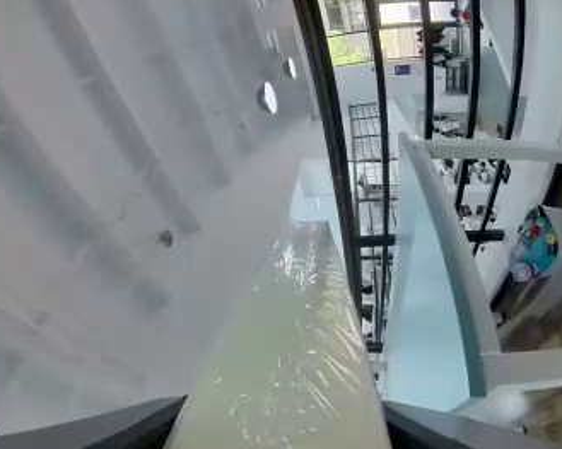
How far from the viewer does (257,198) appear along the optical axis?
434.0cm

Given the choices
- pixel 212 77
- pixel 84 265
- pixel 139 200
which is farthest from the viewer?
pixel 212 77

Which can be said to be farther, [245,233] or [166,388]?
[245,233]

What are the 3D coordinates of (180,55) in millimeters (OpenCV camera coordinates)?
(-1476, -2583, 3514)

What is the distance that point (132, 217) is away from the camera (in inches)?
108.62

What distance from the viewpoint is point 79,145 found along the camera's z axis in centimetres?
221.2

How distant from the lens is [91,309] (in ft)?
6.485

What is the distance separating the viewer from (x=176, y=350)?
2436 millimetres

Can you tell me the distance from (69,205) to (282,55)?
17.157ft

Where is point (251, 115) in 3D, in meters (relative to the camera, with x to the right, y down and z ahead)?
(-0.589, -2.268, 5.256)

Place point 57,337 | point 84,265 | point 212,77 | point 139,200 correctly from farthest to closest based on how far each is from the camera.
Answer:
1. point 212,77
2. point 139,200
3. point 84,265
4. point 57,337

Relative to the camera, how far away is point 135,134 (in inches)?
112.51

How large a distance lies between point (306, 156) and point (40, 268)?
470.6cm

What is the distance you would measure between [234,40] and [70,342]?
5475 millimetres

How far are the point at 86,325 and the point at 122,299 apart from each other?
0.510 m

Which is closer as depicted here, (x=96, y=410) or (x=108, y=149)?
(x=96, y=410)

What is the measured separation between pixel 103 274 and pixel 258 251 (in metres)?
1.898

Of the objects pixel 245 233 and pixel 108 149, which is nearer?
pixel 108 149

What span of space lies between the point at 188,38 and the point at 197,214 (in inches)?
111.25

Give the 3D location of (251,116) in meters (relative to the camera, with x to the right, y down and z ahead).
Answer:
(-0.589, -2.233, 5.260)

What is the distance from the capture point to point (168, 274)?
3151 mm

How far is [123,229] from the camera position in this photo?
8.593 ft

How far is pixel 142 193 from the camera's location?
2.966m
